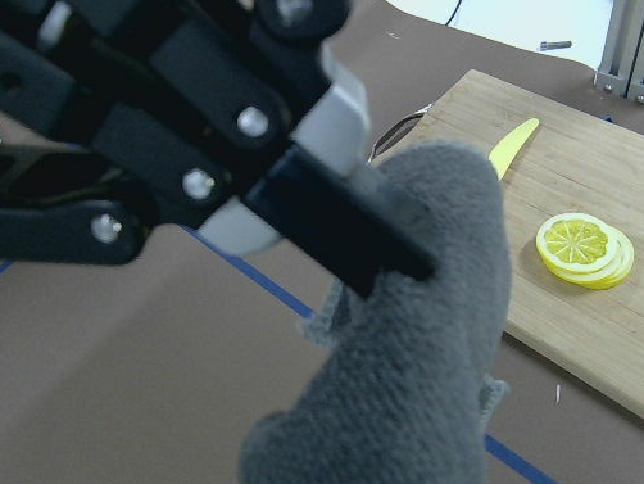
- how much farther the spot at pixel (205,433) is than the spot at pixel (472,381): 328 millimeters
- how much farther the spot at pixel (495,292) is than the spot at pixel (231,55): 37 millimeters
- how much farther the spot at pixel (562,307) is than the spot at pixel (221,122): 332 millimeters
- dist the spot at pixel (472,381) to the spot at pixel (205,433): 369 millimeters
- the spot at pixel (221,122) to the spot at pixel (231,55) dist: 13 millimeters
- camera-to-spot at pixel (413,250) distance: 134 millimeters
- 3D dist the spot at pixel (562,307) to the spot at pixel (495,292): 334 millimeters
